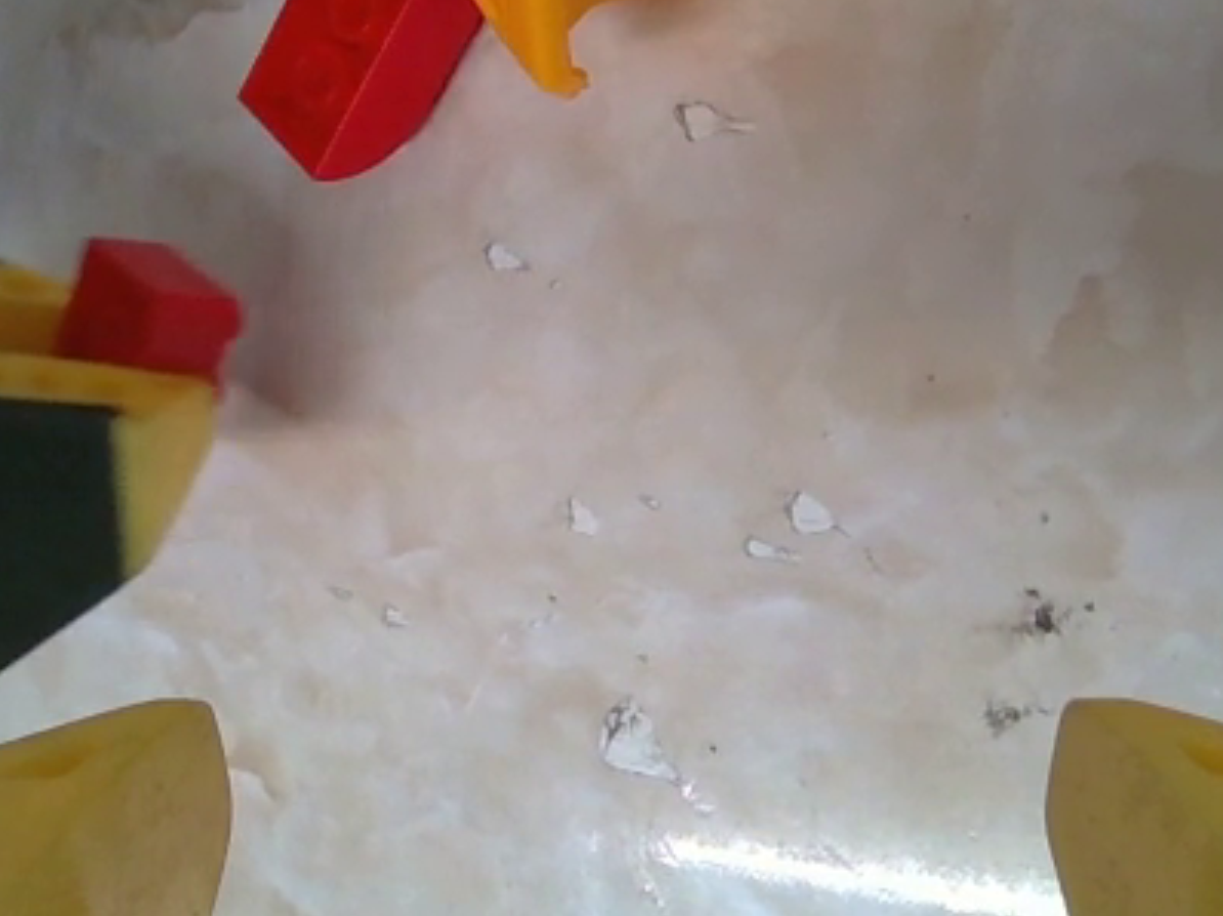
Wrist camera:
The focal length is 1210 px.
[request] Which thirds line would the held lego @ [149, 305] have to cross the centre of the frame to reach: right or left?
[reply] right
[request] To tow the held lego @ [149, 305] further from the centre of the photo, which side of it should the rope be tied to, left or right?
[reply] left
